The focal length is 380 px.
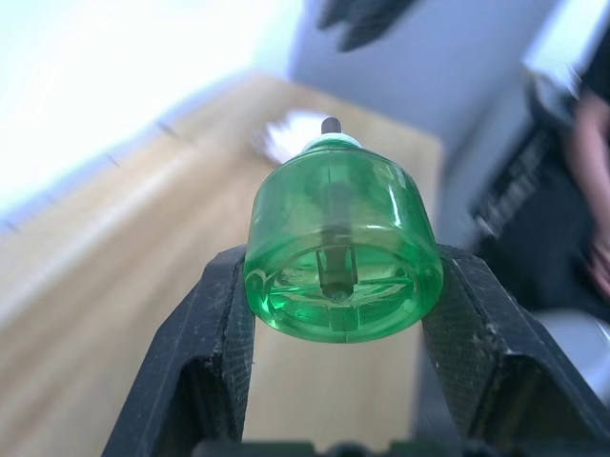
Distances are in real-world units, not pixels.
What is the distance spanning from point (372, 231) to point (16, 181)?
10.91 inches

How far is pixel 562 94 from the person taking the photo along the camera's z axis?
0.83 meters

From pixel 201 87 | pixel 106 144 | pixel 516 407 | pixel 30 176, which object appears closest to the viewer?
pixel 516 407

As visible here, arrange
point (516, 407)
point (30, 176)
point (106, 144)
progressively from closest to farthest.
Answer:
point (516, 407) < point (30, 176) < point (106, 144)

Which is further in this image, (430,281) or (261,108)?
(261,108)

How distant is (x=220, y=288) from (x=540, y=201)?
991 millimetres

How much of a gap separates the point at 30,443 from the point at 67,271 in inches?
4.18

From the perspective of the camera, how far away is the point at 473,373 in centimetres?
6.6

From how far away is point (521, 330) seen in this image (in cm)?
6.1

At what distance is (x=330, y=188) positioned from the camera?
0.262 ft

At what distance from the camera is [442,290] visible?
80 mm

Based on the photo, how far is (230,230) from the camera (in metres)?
0.31

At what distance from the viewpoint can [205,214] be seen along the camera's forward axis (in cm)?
31.3

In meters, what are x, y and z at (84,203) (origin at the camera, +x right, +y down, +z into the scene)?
(-0.172, -0.019, 0.292)

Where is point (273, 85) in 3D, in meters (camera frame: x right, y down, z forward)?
(-0.043, -0.195, 0.513)

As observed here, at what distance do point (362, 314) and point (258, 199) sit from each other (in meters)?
0.04

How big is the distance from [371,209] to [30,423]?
20.5cm

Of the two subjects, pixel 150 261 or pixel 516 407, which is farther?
pixel 150 261

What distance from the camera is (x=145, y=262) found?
0.27 meters

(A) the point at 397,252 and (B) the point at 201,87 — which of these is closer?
(A) the point at 397,252

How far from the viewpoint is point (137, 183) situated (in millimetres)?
321

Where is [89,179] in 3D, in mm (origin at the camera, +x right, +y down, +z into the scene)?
(-180, -40, 311)

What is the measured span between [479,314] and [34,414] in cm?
21.6
